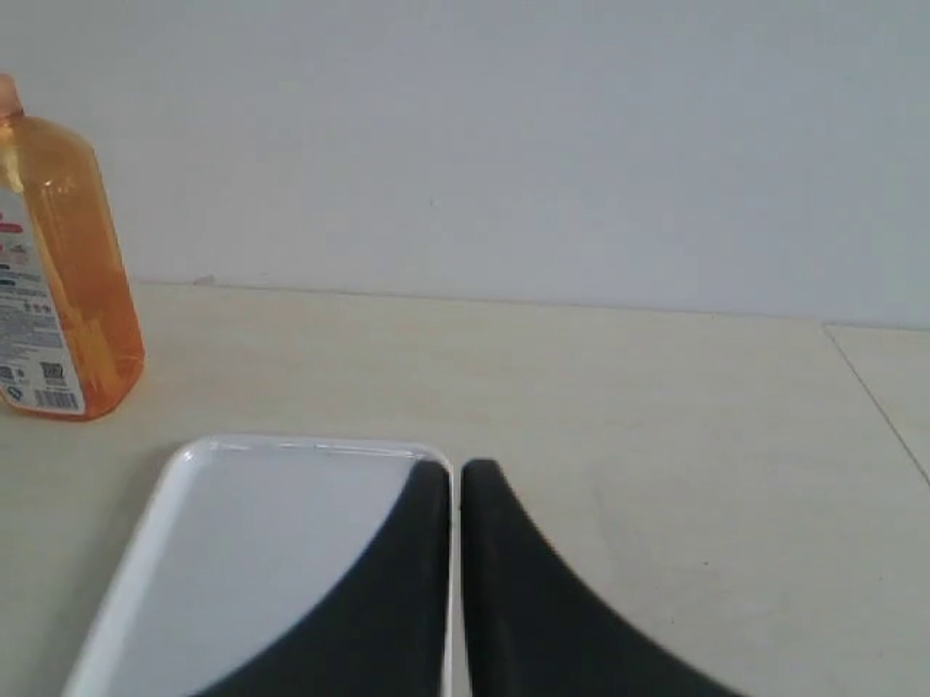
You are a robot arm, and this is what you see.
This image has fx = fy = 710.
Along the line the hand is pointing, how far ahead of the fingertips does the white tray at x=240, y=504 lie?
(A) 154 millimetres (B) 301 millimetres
(B)
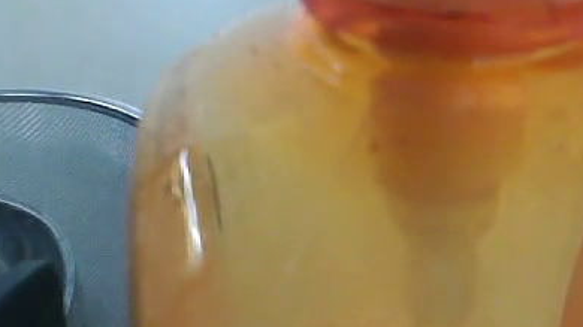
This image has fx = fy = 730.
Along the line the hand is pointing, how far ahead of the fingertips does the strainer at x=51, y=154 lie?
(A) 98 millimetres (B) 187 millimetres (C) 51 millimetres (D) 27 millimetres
(B)
